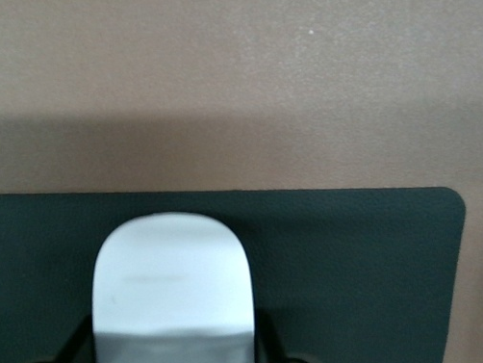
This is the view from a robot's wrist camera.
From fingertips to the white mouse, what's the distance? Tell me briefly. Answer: About 3.7 centimeters straight-line.
